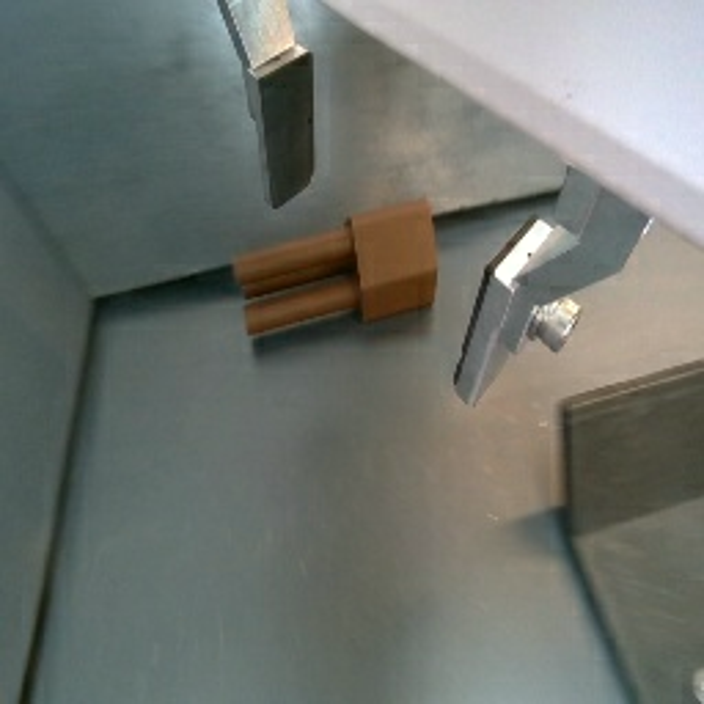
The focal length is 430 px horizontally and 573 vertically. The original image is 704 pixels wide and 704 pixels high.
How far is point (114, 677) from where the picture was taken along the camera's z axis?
0.156 meters

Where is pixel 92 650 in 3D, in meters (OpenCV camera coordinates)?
(-0.095, 0.084, 0.161)

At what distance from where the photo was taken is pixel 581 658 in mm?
151

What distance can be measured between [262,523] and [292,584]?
2.4 centimetres

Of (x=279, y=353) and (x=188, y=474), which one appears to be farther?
(x=279, y=353)

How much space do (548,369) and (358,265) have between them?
0.101 m

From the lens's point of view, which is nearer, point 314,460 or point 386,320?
point 314,460

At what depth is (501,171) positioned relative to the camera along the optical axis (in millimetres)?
254

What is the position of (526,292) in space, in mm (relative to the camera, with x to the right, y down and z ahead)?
(44, -11, 103)

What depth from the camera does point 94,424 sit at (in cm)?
20.8

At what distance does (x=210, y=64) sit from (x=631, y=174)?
23.0cm

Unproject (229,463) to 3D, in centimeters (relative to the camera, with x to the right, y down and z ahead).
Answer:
(-5.2, 3.7, 19.5)

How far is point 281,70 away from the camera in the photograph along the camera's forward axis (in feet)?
0.462

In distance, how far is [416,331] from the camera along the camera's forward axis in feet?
0.741

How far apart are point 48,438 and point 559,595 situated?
0.716ft

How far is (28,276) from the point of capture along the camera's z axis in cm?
21.3

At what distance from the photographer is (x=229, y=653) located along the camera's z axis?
15.8 centimetres

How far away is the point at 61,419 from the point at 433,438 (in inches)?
6.73

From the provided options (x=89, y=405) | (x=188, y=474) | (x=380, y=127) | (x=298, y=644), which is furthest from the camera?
(x=380, y=127)

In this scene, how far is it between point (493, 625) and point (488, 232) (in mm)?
168

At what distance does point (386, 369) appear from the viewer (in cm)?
21.5

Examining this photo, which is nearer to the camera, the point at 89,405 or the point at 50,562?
the point at 50,562

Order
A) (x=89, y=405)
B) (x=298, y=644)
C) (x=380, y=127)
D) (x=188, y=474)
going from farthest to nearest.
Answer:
1. (x=380, y=127)
2. (x=89, y=405)
3. (x=188, y=474)
4. (x=298, y=644)
